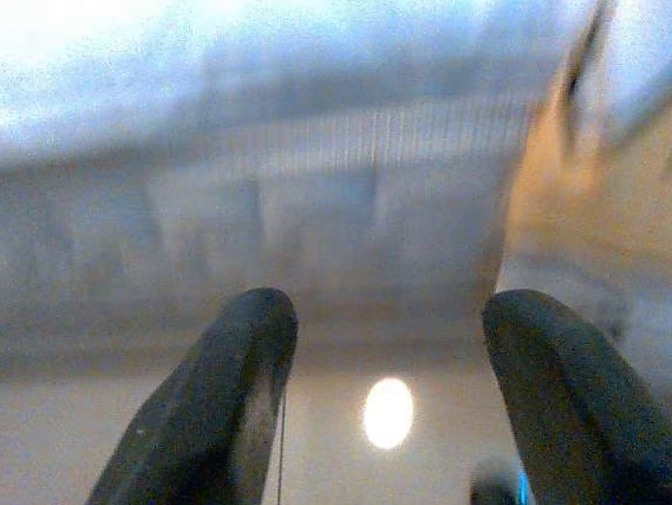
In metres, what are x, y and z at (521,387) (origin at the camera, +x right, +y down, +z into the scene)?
(0.033, 0.024, 0.086)

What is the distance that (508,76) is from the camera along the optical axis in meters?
0.19

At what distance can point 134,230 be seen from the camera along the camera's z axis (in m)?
0.31

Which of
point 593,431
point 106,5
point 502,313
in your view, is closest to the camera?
point 593,431

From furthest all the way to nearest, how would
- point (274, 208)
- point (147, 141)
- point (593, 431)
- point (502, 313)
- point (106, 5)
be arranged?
point (274, 208) > point (147, 141) > point (106, 5) > point (502, 313) > point (593, 431)

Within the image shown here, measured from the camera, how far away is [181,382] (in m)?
0.07

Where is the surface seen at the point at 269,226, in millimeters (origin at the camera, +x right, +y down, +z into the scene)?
(-41, -16, 303)

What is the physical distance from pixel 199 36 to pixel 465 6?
0.10 metres

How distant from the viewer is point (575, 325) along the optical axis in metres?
0.08

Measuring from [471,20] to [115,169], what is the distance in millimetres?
184

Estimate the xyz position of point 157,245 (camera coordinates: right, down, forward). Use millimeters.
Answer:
(-119, -4, 331)

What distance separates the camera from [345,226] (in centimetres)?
29.8

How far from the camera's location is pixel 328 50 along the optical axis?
19.2 centimetres

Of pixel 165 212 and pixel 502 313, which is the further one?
pixel 165 212

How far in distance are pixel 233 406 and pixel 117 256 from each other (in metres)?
0.32

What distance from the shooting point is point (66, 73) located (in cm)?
20.3

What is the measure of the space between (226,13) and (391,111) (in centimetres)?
7.6

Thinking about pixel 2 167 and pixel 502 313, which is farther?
pixel 2 167

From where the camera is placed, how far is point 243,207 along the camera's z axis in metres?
0.28

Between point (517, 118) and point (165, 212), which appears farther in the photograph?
point (165, 212)

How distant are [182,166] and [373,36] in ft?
0.39

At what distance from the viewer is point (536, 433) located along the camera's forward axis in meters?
0.08

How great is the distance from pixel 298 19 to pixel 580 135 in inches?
4.70
